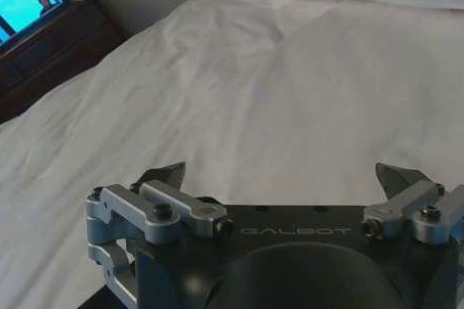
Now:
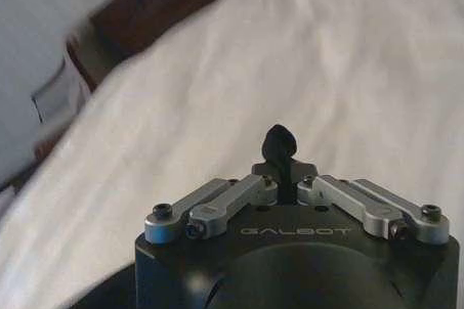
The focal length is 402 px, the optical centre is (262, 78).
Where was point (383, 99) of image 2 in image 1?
[214, 90]
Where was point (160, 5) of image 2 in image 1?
[42, 75]
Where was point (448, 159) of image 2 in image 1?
[240, 105]
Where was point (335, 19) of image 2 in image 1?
[192, 52]
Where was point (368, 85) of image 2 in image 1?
[206, 85]
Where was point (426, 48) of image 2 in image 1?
[245, 57]
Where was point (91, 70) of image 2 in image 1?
out of view
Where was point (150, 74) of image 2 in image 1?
[29, 123]
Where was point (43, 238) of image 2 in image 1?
out of view
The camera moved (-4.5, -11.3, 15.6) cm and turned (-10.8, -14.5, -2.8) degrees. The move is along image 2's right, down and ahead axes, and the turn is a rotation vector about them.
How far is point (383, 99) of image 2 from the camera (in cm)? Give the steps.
In image 1: (214, 90)
Lens distortion: small
Corrected for the turn = (214, 90) rotated by (10.8, 14.5, 2.8) degrees = (318, 13)
Shift in y = 13 − 99 = -86 px
Pixels from centre = 13 − 78 = -65 px
Depth = (focal length × move down − pixels from centre × move ahead) / shift = (402 × (-11.3) − (-65) × 15.6) / (-86) = (-4542.6 − (-1014)) / (-86) = -3528.6 / (-86) = 41.0 cm
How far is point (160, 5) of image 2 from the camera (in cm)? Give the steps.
In image 1: (42, 75)
Lens distortion: small
Corrected for the turn = (42, 75) rotated by (10.8, 14.5, 2.8) degrees = (160, -6)
Shift in y = -6 − 5 = -11 px
Pixels from centre = -6 − 78 = -84 px
Depth = (focal length × move down − pixels from centre × move ahead) / shift = (402 × (-11.3) − (-84) × 15.6) / (-11) = (-4542.6 − (-1310.4)) / (-11) = -3232.2 / (-11) = 293.8 cm
